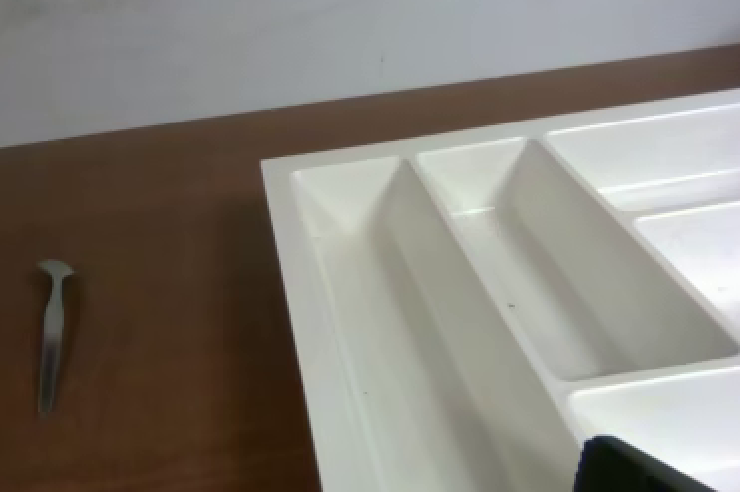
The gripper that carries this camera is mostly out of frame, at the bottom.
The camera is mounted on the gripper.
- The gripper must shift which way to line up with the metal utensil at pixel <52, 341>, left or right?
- Left
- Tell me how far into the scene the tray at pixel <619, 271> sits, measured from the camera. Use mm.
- 335 millimetres
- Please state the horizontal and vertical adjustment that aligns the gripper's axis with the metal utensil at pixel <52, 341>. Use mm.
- 126 millimetres left, 138 millimetres down
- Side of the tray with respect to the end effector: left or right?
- Right
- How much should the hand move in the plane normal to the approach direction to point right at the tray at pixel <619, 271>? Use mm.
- 179 millimetres right, 87 millimetres down
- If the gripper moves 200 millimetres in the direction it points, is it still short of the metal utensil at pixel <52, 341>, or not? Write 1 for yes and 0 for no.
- 1
